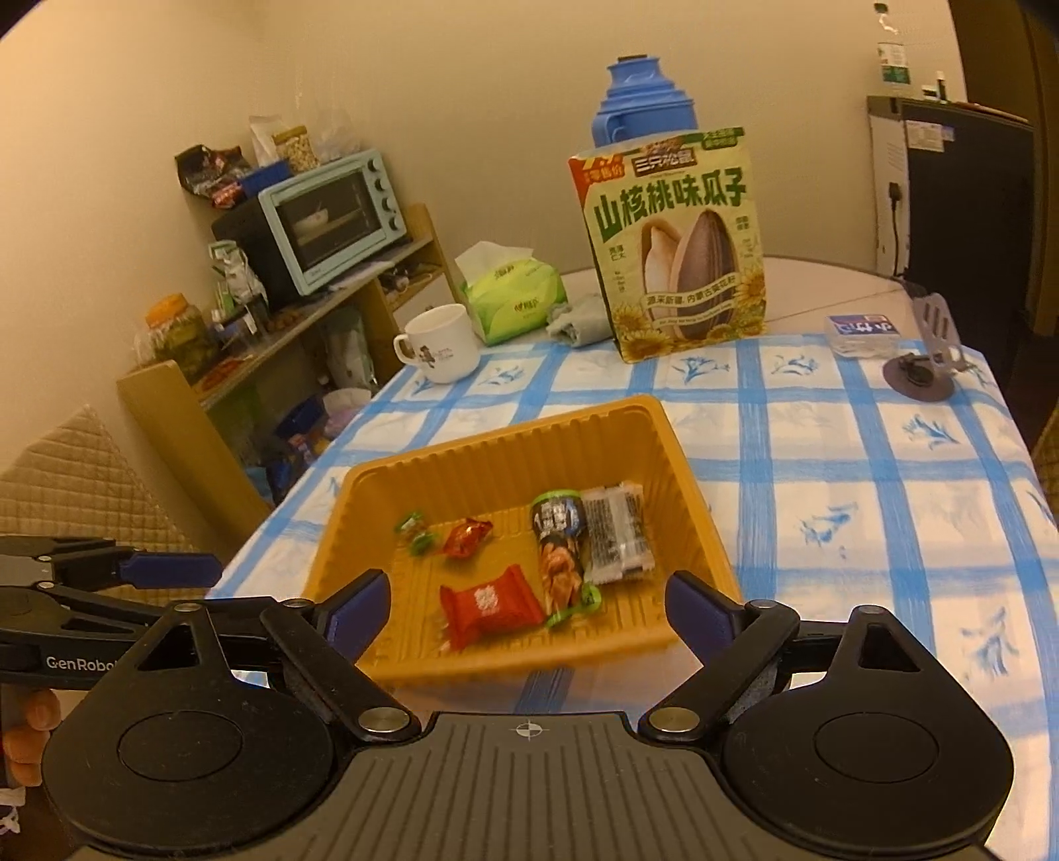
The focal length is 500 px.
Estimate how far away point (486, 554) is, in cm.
39.0
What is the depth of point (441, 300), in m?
1.415
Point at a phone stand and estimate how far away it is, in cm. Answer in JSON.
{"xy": [924, 371], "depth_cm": 40.0}
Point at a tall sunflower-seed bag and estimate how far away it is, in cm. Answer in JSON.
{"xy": [676, 246], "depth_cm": 47.5}
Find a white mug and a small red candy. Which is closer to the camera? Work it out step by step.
White mug: at (441, 345), depth ≈ 60.2 cm
Small red candy: at (467, 535), depth ≈ 38.7 cm
Comparison: 38.7 < 60.2
Closer to the camera: small red candy
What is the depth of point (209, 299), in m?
1.088
